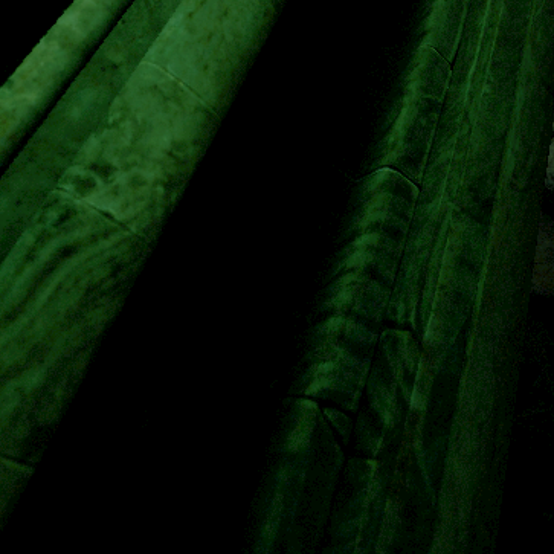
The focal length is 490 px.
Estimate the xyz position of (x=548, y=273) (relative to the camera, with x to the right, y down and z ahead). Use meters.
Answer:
(5.38, -0.07, 9.39)

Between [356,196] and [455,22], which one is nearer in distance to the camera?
[356,196]

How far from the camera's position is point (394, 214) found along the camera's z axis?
1.06 meters

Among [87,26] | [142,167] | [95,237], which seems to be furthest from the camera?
[87,26]

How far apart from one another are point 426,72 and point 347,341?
748 mm

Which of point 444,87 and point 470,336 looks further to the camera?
point 444,87

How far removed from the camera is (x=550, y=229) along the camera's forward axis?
34.2ft

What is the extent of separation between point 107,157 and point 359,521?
2.18 feet

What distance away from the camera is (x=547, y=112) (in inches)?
46.0

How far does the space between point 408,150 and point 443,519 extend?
766 mm

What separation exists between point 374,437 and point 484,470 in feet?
0.62

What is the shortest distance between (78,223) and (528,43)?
116 cm

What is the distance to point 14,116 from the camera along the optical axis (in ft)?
2.28

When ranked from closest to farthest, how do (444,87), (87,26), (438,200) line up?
(87,26), (438,200), (444,87)

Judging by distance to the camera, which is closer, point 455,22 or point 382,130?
point 382,130

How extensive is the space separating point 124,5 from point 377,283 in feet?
2.24

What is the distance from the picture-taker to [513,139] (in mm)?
1061

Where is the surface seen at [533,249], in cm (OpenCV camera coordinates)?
(55, -6, 102)

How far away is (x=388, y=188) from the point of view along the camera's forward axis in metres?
1.06

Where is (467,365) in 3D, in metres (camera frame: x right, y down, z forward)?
(0.34, 0.15, 0.84)

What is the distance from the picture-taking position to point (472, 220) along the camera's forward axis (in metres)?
1.01

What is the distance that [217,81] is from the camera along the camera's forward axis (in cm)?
78

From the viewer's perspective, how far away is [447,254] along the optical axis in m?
0.97
